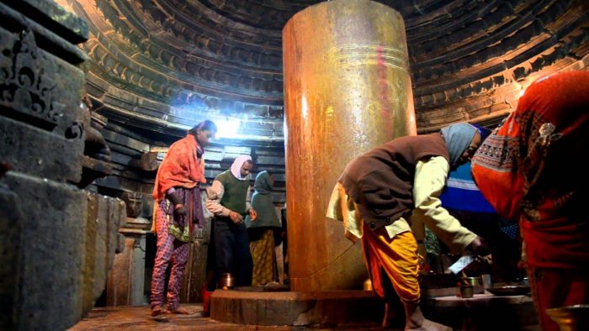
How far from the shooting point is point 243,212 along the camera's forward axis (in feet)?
17.5

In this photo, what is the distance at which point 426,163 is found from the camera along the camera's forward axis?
2.21m

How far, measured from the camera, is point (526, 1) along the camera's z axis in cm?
638

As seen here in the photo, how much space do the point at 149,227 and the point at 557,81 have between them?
5.70 m

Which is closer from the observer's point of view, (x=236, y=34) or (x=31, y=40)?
(x=31, y=40)

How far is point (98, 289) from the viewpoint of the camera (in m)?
1.59

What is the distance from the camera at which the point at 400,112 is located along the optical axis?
12.1 feet

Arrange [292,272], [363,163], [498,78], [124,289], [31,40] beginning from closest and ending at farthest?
[31,40] < [363,163] < [292,272] < [124,289] < [498,78]

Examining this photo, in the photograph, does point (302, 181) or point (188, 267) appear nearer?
point (302, 181)

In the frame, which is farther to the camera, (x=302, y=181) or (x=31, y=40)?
(x=302, y=181)

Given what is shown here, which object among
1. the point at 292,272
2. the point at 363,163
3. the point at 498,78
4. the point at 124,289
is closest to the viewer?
the point at 363,163

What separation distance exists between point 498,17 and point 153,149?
602 centimetres

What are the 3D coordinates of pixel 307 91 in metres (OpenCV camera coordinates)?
(0.12, -0.68, 3.77)

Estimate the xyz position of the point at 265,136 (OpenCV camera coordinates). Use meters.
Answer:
(-0.52, -0.52, 7.39)

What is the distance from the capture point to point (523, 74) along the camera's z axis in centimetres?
645

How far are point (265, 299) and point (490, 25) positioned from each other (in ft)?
20.6

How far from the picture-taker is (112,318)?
3643mm

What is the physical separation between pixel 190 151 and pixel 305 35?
153cm

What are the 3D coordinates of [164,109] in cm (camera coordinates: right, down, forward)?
(-204, -88, 651)

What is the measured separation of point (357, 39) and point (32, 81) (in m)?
2.90

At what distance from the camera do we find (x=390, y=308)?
2.44 metres

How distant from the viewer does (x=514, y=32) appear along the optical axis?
658cm

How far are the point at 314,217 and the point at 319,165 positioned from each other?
0.44 metres
